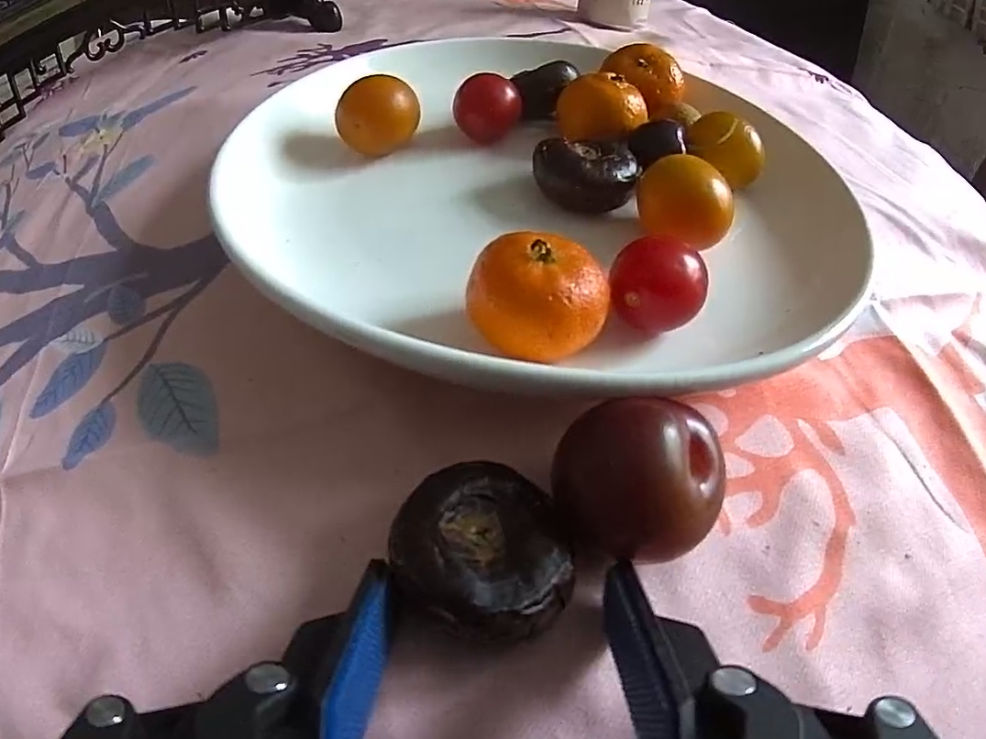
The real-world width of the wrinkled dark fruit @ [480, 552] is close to 1.6 inches.
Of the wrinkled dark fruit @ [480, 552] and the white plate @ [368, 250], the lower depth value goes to the wrinkled dark fruit.
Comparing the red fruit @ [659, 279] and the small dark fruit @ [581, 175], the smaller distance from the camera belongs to the red fruit.
